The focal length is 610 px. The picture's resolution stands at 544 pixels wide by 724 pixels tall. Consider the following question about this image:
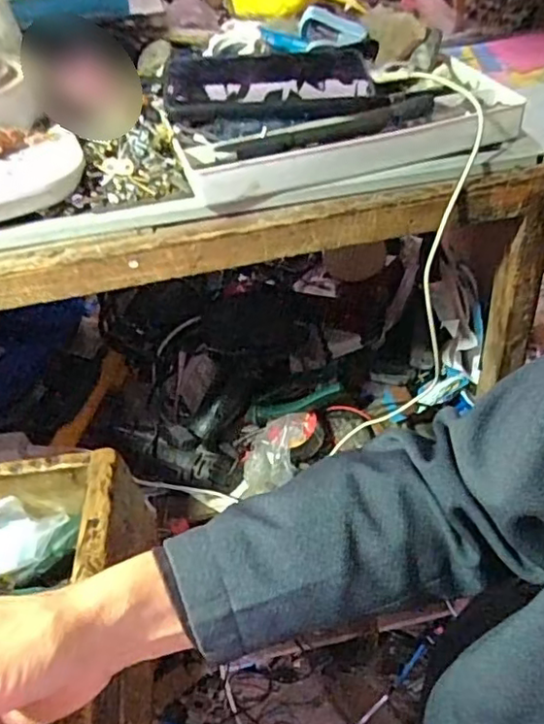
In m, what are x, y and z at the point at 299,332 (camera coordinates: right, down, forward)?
(0.038, -0.036, 0.815)

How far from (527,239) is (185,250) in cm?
28.3

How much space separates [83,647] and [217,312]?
56.6cm

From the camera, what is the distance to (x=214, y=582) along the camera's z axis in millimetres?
336

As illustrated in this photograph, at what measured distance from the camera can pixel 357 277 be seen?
2.598 feet

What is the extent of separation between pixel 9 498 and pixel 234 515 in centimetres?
20.2

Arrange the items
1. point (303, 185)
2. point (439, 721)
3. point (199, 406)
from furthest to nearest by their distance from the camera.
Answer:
1. point (199, 406)
2. point (303, 185)
3. point (439, 721)

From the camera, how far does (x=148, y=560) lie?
33.8 cm

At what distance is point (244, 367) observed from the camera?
817mm

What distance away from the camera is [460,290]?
0.720m

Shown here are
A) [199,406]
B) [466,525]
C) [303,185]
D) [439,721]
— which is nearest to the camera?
[466,525]

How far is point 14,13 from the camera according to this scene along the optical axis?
0.567 metres

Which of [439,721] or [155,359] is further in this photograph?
[155,359]

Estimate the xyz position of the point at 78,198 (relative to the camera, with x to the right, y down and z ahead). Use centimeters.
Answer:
(-14.3, -12.0, 49.7)

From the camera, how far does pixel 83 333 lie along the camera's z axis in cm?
84.2

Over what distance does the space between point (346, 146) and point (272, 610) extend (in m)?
0.332

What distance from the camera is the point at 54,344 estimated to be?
32.83 inches

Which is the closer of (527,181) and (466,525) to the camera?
(466,525)

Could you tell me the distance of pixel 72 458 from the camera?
1.488 ft

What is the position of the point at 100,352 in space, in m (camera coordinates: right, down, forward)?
(-0.224, -0.008, 0.847)

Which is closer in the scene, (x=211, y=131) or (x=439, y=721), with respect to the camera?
(x=439, y=721)

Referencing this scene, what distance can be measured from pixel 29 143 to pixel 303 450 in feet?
1.437

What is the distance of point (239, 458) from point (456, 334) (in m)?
0.312
